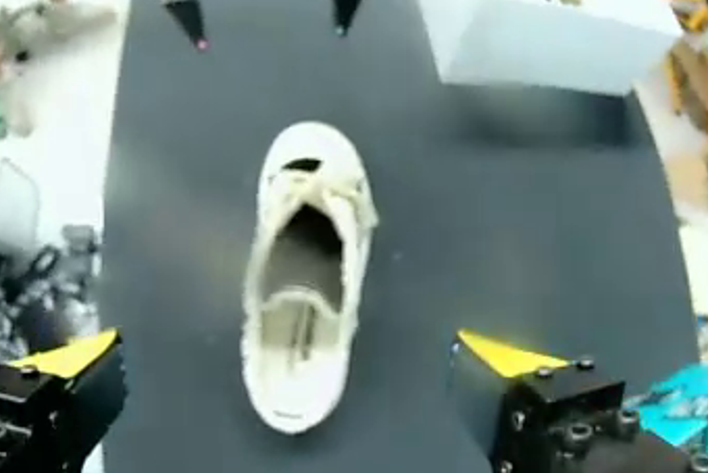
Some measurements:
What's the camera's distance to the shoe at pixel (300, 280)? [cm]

32 cm or so.

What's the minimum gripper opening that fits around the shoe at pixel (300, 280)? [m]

Around 0.08 m, I'd say.

